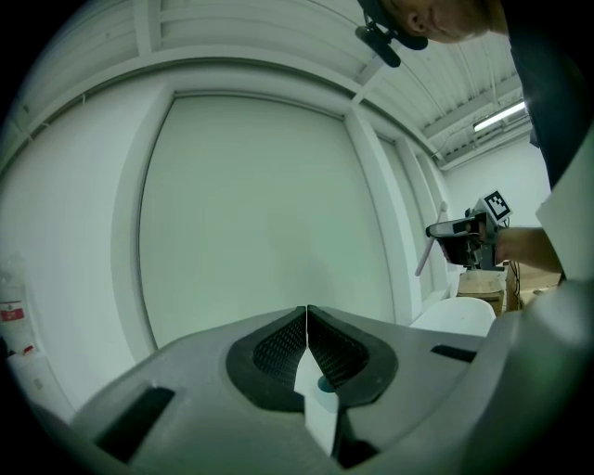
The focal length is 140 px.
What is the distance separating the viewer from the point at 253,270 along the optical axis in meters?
0.63

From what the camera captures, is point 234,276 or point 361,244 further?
point 361,244

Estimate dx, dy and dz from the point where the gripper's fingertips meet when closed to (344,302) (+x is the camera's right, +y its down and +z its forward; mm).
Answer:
(273, 353, 684)

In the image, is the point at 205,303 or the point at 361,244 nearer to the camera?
the point at 205,303

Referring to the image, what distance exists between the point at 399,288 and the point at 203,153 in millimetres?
1627

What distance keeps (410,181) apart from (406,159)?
0.33m

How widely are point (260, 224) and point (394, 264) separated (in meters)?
1.04

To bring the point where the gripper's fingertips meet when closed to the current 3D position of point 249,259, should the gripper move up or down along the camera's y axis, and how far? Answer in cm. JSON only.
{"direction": "down", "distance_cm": 5.2}

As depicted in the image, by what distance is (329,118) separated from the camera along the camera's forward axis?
1.12 meters

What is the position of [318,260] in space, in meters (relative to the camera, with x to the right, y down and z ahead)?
(0.111, 0.131, 0.776)

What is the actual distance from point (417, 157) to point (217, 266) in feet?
10.83

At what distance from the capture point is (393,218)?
970 millimetres

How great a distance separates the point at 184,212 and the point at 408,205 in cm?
200.3

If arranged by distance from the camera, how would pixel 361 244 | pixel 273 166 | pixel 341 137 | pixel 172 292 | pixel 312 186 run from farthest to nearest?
pixel 341 137 > pixel 361 244 > pixel 312 186 > pixel 273 166 > pixel 172 292

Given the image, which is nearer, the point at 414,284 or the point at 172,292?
the point at 172,292

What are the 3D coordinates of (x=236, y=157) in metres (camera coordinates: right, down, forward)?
(-0.357, -0.454, 0.696)

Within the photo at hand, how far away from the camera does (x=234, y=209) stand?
64.8 centimetres

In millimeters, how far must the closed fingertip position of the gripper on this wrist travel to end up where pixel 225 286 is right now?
595

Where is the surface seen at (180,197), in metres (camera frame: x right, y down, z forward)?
(-0.577, -0.194, 0.551)

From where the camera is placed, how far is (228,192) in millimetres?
651

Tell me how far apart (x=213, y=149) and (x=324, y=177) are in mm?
719

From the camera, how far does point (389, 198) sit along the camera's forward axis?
3.191 ft

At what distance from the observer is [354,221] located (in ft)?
3.09

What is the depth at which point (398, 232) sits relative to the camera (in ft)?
3.09

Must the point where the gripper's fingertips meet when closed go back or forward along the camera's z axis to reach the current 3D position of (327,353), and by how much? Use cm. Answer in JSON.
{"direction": "back", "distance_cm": 3.1}

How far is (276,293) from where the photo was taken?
0.65m

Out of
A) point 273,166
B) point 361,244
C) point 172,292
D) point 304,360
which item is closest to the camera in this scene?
point 172,292
